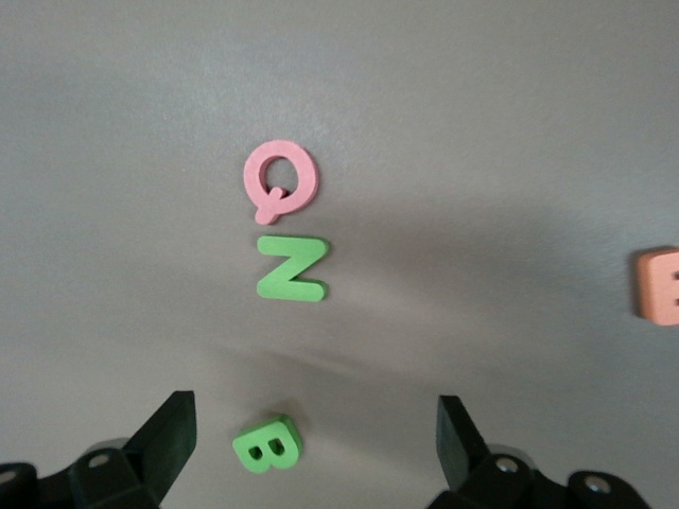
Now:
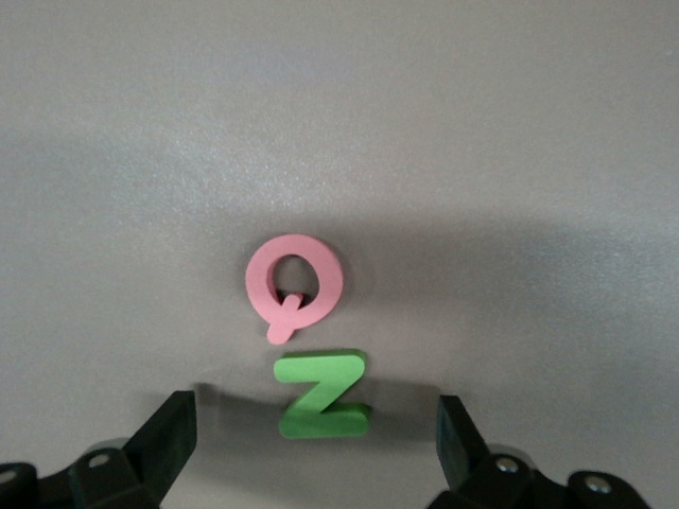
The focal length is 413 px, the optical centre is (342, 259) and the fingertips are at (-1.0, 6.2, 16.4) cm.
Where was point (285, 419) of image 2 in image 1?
[262, 282]
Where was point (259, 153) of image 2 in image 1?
[265, 74]
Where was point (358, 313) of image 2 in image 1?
[326, 210]
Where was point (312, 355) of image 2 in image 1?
[288, 236]
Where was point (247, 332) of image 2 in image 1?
[241, 215]
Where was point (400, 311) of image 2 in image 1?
[361, 213]
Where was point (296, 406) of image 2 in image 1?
[271, 274]
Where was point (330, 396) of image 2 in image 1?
[297, 268]
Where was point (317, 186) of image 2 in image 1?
[307, 105]
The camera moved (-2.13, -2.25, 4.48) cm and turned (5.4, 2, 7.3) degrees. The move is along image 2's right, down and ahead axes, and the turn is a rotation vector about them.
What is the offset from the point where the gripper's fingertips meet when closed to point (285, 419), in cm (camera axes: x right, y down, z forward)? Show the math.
Same point in image 1: (262, 282)
Lens distortion: small
Corrected for the turn = (262, 282) rotated by (-5.4, -2, -7.3) degrees = (252, 333)
Disparity in y = 333 - 419 = -86 px
Pixels from centre = 333 - 259 = 74 px
Depth = (focal length × move down - pixels from centre × move ahead) / disparity = (413 × (-2.25) - 74 × 4.48) / (-86) = (-929.25 - 331.52) / (-86) = -1260.77 / (-86) = 14.7 cm
Right of the camera = (x - centre x) × depth / focal length = (285 - 342) × 14.7 / 413 = -2.0 cm
Down from the camera = (y - centre y) × depth / focal length = (419 - 259) × 14.7 / 413 = 5.7 cm
Offset = (right, down, depth) - fingertips = (-2.0, 5.7, 14.7) - (-1.0, 6.2, 16.4) = (-1.0, -0.5, -1.7) cm
Between the fingers? yes
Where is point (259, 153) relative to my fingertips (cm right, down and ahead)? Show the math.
Same point in image 1: (265, 74)
Lens distortion: small
Corrected for the turn = (265, 74) rotated by (-5.4, -2, -7.3) degrees = (233, 129)
Disparity in x = 233 - 259 = -26 px
Pixels from centre = 233 - 342 = -109 px
Depth = (focal length × move right - pixels from centre × move ahead) / disparity = (413 × (-2.13) - (-109) × 4.48) / (-26) = (-879.69 - (-488.32)) / (-26) = -391.37 / (-26) = 15.1 cm
Right of the camera = (x - centre x) × depth / focal length = (259 - 342) × 15.1 / 413 = -3.0 cm
Down from the camera = (y - centre y) × depth / focal length = (153 - 259) × 15.1 / 413 = -3.9 cm
Offset = (right, down, depth) - fingertips = (-3.0, -3.9, 15.1) - (-1.0, 6.2, 16.4) = (-2.0, -10.1, -1.3) cm
Between the fingers? no
